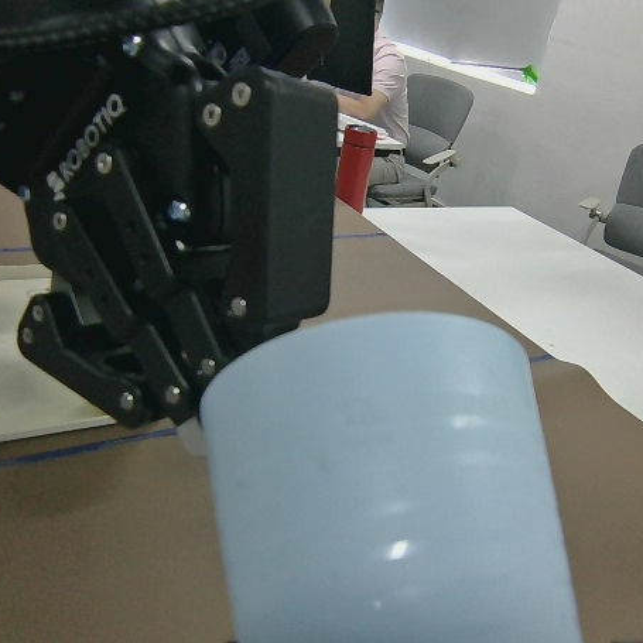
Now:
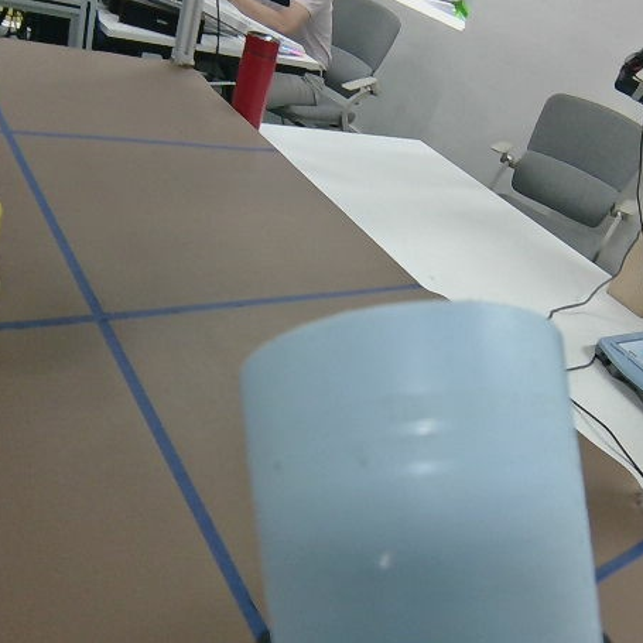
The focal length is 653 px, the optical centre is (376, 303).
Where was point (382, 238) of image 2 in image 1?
[494, 308]
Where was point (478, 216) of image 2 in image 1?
[585, 277]
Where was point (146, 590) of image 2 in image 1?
out of view
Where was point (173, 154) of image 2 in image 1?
hidden
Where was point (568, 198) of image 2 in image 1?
out of view
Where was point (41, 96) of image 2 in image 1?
hidden
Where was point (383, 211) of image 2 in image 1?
[490, 281]
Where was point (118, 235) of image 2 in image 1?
hidden
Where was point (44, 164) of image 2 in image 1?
hidden
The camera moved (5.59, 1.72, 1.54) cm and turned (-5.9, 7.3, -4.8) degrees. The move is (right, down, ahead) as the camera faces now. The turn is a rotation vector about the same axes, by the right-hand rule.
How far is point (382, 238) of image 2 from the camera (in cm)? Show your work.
In image 1: (494, 308)
Lens distortion: small
With the camera's turn undone = (494, 308) rotated by (5.9, -7.3, 4.8) degrees = (412, 247)
Shift in x = 412 - 382 = 30 px
Pixels from centre = 412 - 376 = 36 px
Depth = (focal length × move right - pixels from centre × move ahead) / shift = (653 × 5.59 - 36 × 1.54) / 30 = (3650.27 - 55.44) / 30 = 3594.83 / 30 = 119.8 cm
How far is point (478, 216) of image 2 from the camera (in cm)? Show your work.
In image 1: (585, 277)
Lens distortion: small
With the camera's turn undone = (585, 277) rotated by (5.9, -7.3, 4.8) degrees = (502, 225)
Shift in x = 502 - 478 = 24 px
Pixels from centre = 502 - 376 = 126 px
Depth = (focal length × move right - pixels from centre × move ahead) / shift = (653 × 5.59 - 126 × 1.54) / 24 = (3650.27 - 194.04) / 24 = 3456.23 / 24 = 144.0 cm
